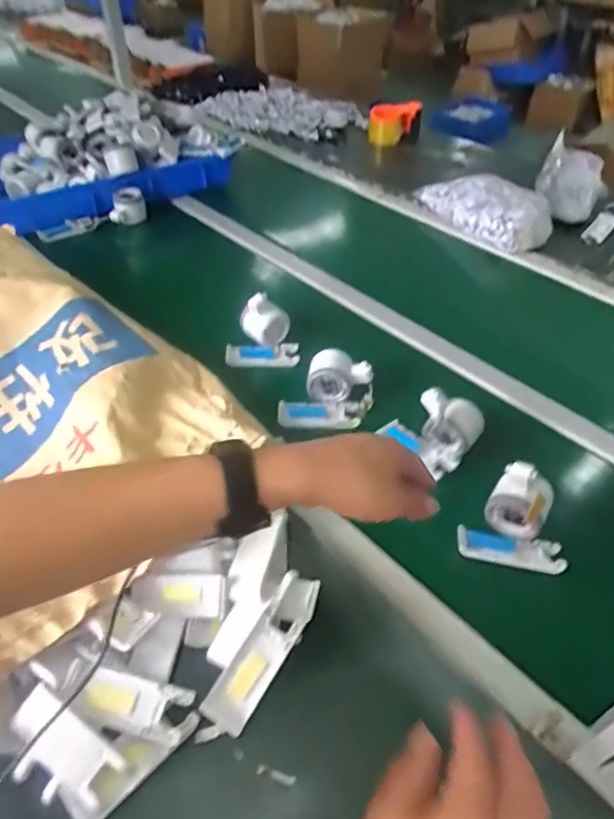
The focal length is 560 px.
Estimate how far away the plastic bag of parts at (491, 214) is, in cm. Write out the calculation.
Endpoints: (422, 187), (546, 242)
Physical span: about 27.3 cm
Span in the image = sqrt((546 - 422)^2 + (242 - 187)^2) = 136 px
Distance from the camera = focal length * physical span / span in the image = 560 * 27.3 / 136 = 112.4 cm
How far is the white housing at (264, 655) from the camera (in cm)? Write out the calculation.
Endpoints: (308, 579), (204, 741)
Physical span: about 17.0 cm
Span in the image = sqrt((308 - 204)^2 + (741 - 579)^2) = 193 px
Distance from the camera = focal length * physical span / span in the image = 560 * 17.0 / 193 = 49.3 cm
